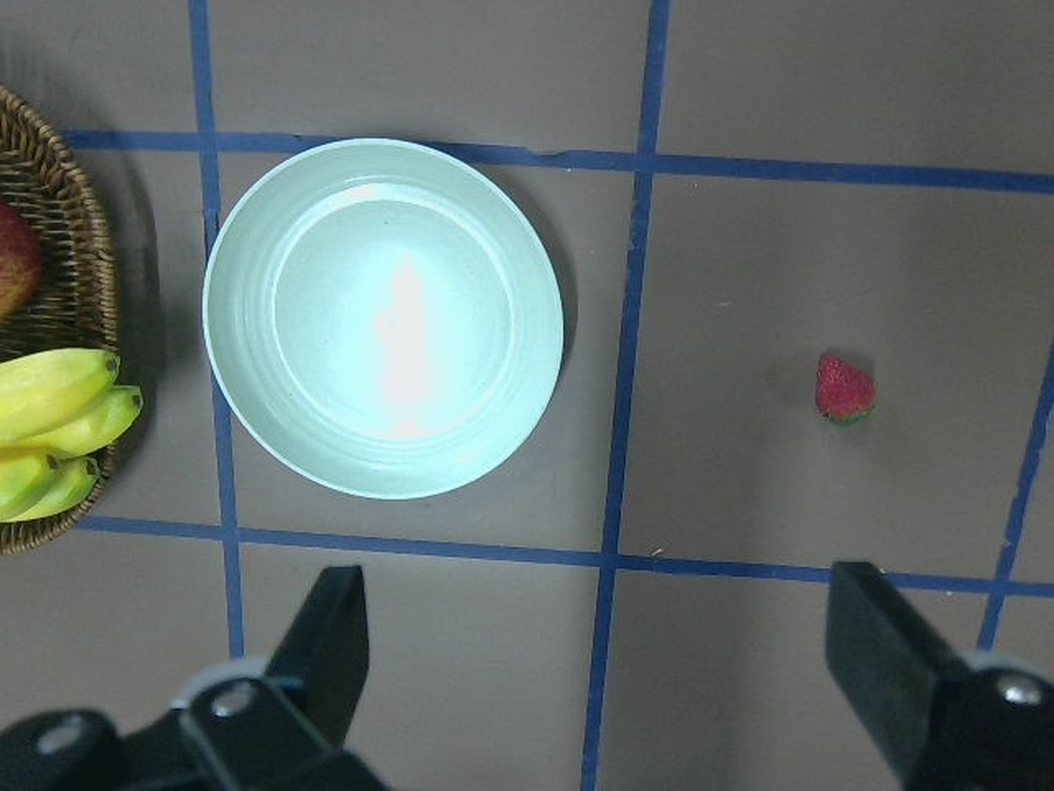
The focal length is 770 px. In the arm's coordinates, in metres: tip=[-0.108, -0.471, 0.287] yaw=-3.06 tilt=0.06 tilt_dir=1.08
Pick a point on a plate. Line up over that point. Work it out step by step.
Plate: at (382, 313)
Where the gripper would land: (588, 331)
Error right in the image ≈ -0.115 m
Error up in the image ≈ 0.011 m
Image right, in the arm's axes = (cos(yaw), sin(yaw)) = (cos(-3.06), sin(-3.06)) = (-0.997, -0.082)
Image up, in the arm's axes = (-sin(yaw), cos(yaw)) = (0.082, -0.997)
Move = error right × image right + error up × image up = -0.115 × (-0.997, -0.082) + 0.011 × (0.082, -0.997) = (0.116, -0.002) m
Goal = tip + move = (-0.108, -0.471) + (0.116, -0.002) = (0.008, -0.473) m
Distance to move = √(0.116² + (-0.002)²) = 0.116 m
Lined up already (within 0.02 m)? 0.116 ≥ 0.02, so no
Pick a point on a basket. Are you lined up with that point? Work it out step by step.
Basket: at (71, 312)
Where the gripper would land: (588, 331)
Error right in the image ≈ -0.294 m
Error up in the image ≈ 0.015 m
Image right, in the arm's axes = (cos(yaw), sin(yaw)) = (cos(-3.06), sin(-3.06)) = (-0.997, -0.082)
Image up, in the arm's axes = (-sin(yaw), cos(yaw)) = (0.082, -0.997)
Move = error right × image right + error up × image up = -0.294 × (-0.997, -0.082) + 0.015 × (0.082, -0.997) = (0.294, 0.009) m
Goal = tip + move = (-0.108, -0.471) + (0.294, 0.009) = (0.186, -0.462) m
Distance to move = √(0.294² + 0.009²) = 0.294 m
Lined up (within 0.02 m)? 0.294 ≥ 0.02, so no
